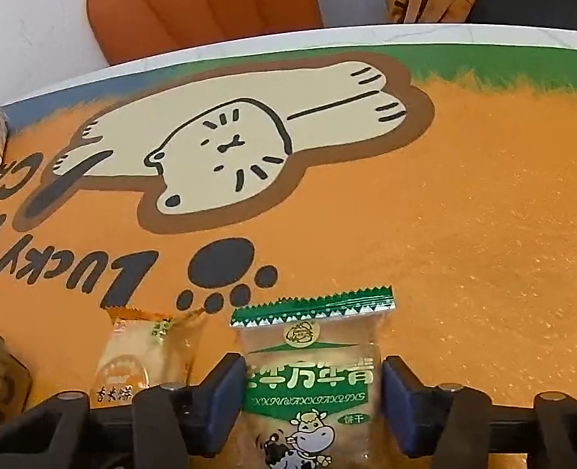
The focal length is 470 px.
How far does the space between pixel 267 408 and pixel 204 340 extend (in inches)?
3.42

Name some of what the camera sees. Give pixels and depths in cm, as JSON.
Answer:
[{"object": "desk", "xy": [520, 228], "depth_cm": 18.9}]

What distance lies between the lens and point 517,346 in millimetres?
157

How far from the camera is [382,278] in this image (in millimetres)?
199

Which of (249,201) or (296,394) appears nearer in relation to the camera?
(296,394)

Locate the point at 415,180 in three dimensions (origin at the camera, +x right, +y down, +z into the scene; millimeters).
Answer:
(63, -27, 230)

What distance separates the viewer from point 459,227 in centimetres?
20.1

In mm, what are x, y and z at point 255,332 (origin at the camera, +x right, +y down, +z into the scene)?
(-10, 31, 149)

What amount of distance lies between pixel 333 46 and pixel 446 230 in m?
0.21

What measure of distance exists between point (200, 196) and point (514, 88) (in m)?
0.20

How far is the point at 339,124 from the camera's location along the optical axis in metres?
0.28

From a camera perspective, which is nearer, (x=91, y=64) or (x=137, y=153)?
(x=137, y=153)

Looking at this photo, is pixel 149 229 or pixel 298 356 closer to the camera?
pixel 298 356

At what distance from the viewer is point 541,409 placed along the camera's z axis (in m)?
0.08

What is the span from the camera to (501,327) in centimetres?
16.4

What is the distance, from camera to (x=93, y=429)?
8.6cm

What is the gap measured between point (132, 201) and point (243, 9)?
75.4 cm

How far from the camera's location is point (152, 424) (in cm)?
8.0
